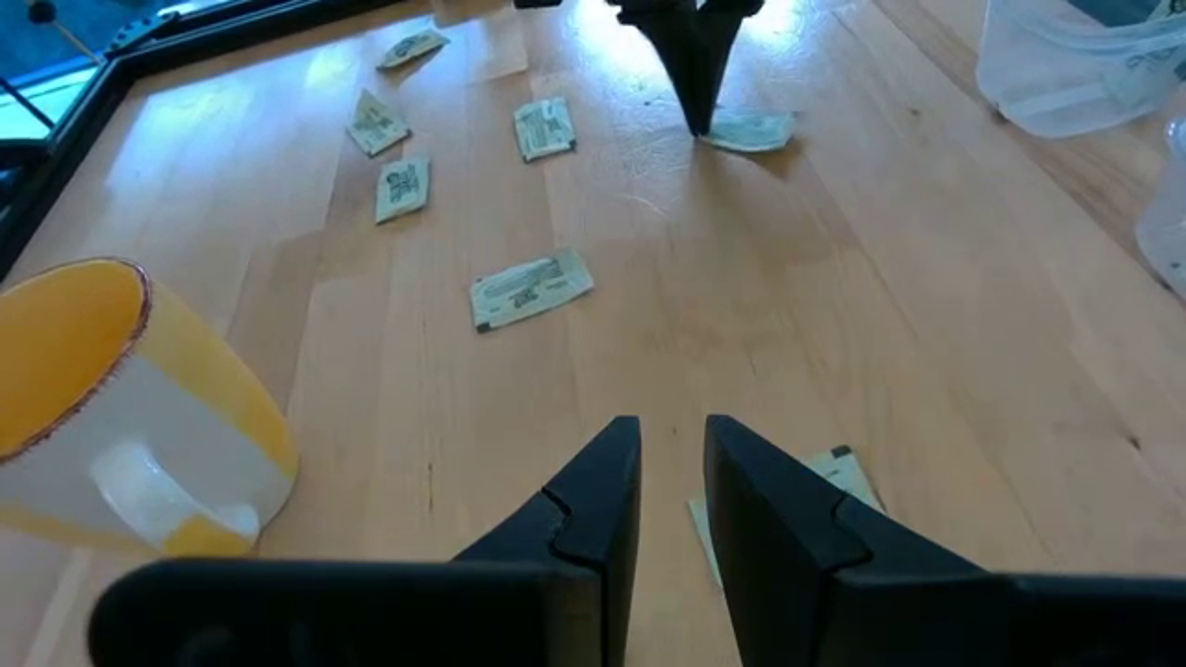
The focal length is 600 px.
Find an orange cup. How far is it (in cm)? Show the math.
Pixel: (112, 417)
Endpoints: (149, 282), (149, 547)
Size in pixels = 547 - 282 = 265 px
Actual size ≈ 8.4 cm
Distance from the camera = focal length * actual size / size in pixels = 600 * 8.4 / 265 = 19.0 cm
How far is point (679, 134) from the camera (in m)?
0.35
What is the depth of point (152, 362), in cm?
18.3
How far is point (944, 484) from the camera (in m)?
0.21
